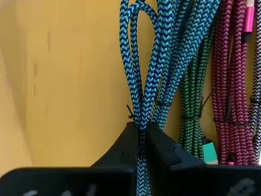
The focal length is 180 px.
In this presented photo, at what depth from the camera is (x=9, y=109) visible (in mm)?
128

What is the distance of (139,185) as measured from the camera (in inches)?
3.86

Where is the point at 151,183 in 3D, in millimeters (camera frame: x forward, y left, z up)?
(84, -10, -41)

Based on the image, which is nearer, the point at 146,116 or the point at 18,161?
the point at 146,116

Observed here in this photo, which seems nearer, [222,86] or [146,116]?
[146,116]

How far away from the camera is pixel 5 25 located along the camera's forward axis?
11.8 cm

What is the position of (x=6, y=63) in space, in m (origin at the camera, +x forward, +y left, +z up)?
(0.122, 0.089, 0.025)

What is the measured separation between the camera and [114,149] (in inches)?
2.74

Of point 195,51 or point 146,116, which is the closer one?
point 146,116

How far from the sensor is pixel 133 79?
95 mm

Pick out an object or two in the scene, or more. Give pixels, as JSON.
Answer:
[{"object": "teal cable", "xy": [153, 72]}]

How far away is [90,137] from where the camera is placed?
0.139m

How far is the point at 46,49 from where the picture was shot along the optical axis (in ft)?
0.407

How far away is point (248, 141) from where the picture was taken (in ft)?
0.406

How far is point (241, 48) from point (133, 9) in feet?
0.256

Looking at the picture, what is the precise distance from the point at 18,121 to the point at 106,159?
10.3cm

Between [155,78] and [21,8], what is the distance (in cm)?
10.5

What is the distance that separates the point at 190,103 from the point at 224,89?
0.084 feet
